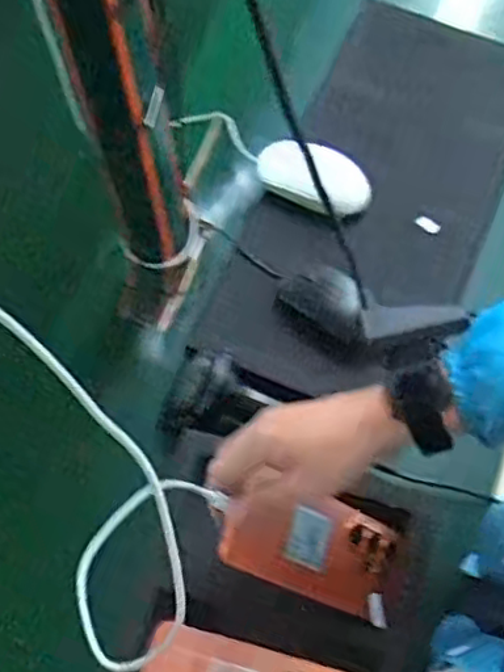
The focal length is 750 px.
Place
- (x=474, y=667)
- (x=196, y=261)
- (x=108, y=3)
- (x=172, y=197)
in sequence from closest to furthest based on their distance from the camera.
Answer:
(x=474, y=667), (x=108, y=3), (x=172, y=197), (x=196, y=261)

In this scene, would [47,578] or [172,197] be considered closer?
[47,578]

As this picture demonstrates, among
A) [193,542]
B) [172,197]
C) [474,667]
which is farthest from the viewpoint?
[172,197]

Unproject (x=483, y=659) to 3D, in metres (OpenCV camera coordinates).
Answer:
(0.143, 0.199, 0.435)

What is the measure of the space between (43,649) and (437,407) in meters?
0.337

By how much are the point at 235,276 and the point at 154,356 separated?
11.1cm

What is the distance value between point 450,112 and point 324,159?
0.264 m

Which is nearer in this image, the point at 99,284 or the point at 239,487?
the point at 239,487

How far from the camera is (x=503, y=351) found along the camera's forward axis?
1.455ft

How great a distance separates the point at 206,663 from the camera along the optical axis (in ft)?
1.816

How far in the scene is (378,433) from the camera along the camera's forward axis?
1.530ft

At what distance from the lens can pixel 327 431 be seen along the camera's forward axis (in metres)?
0.478

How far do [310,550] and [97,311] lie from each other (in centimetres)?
31.5

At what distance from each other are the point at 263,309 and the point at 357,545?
0.260 meters

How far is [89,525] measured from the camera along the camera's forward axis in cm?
55.7

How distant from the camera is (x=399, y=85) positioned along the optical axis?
0.940 metres

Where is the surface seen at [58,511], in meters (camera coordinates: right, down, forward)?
(-0.143, 0.129, 0.549)

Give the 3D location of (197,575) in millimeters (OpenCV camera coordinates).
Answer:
(-44, 189, 578)

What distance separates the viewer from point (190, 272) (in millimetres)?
787

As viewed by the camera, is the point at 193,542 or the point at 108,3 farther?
the point at 193,542

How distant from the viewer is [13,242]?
26.31 inches

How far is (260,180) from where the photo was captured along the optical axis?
80.9 cm

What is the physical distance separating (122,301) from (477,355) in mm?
381
